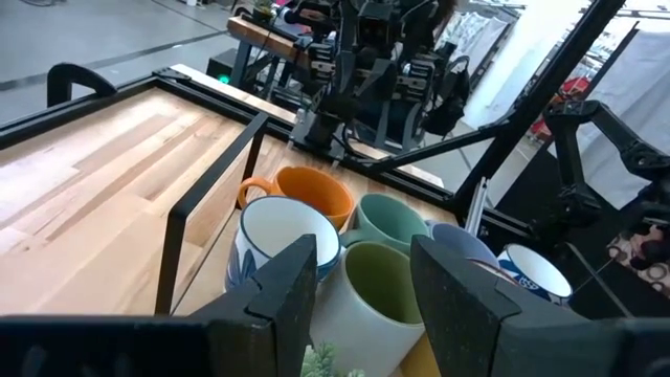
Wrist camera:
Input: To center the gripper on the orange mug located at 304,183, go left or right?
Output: left
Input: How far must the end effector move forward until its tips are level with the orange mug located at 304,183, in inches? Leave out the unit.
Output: 10.8
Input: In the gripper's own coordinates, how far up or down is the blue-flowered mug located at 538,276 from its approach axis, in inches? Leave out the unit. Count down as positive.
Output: 6.6
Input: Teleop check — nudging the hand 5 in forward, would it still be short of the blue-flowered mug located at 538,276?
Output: yes
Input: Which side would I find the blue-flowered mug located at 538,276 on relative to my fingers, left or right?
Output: right
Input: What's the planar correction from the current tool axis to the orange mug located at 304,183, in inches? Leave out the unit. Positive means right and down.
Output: (-1.9, 2.7)
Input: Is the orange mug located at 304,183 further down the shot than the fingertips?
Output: no
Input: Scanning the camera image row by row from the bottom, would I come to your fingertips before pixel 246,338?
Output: no
